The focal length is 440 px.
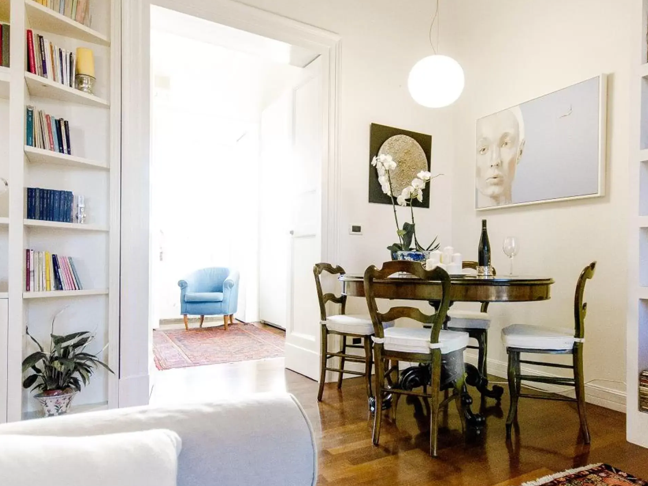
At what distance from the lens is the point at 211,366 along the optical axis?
3916 mm

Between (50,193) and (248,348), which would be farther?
(248,348)

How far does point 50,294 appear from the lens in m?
2.38

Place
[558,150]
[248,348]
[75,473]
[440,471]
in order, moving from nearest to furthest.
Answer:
1. [75,473]
2. [440,471]
3. [558,150]
4. [248,348]

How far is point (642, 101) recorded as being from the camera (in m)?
2.17

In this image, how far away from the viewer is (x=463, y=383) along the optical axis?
8.04ft

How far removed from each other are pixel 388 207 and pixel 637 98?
195 cm

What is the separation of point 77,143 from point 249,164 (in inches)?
154

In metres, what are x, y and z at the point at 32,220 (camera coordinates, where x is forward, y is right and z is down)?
(2.34, -1.46, -0.11)

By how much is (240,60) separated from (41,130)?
281 centimetres

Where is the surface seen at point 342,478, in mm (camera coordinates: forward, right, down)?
(1810, 85, 999)

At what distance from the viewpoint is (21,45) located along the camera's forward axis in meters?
2.26

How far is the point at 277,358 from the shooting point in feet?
13.9

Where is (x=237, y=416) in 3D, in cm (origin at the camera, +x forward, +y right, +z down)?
(78, -15, 31)

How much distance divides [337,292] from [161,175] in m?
4.10

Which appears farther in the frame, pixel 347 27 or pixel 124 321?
pixel 347 27

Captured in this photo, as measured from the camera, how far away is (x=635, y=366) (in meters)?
2.11

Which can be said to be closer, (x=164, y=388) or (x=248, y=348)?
(x=164, y=388)

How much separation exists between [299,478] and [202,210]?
6.37 meters

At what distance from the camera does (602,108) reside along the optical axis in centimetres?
271

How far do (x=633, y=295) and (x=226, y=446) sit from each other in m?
2.26

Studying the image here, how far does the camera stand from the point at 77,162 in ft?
8.45

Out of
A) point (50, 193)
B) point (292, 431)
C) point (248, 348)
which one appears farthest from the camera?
point (248, 348)
